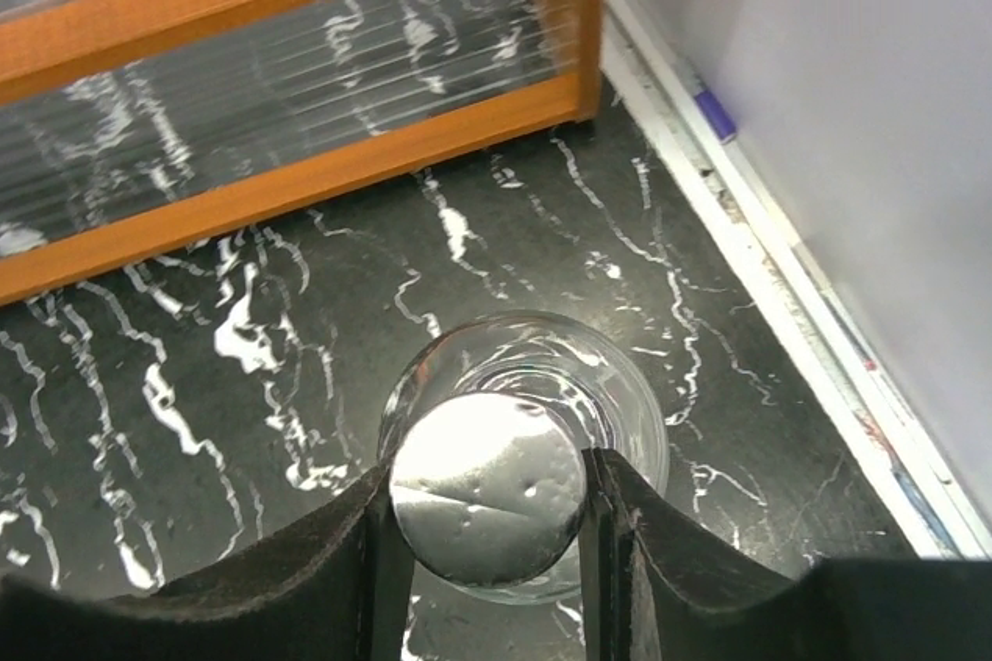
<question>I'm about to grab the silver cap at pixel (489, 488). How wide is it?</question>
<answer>0.033 metres.</answer>
